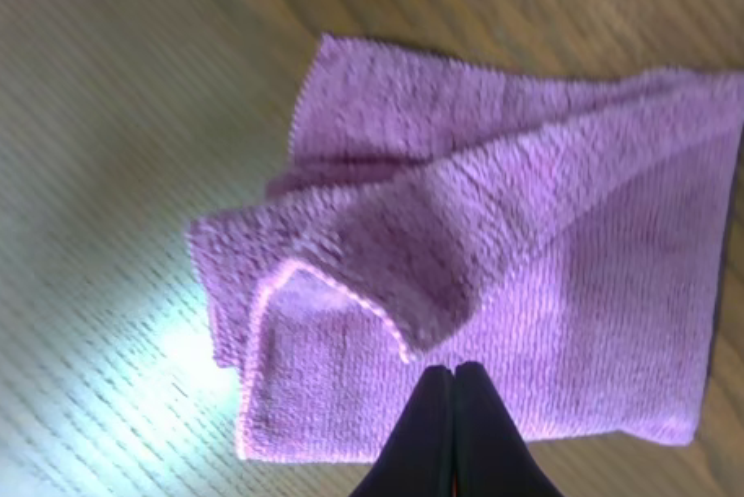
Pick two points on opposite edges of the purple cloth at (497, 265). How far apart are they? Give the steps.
Actual size ≈ 18.3 cm
Opposite edges: (188, 239), (717, 285)
Apparent size = √((717 - 188)² + (285 - 239)²) = 531 px
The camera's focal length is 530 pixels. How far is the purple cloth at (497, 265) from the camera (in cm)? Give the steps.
Depth = focal length · actual size / apparent size = 530 · 18.3 / 531 = 18.3 cm
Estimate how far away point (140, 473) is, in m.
0.203
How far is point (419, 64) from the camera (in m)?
0.180
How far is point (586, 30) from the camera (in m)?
0.179
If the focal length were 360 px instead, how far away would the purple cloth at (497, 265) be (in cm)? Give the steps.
Depth = focal length · actual size / apparent size = 360 · 18.3 / 531 = 12.4 cm
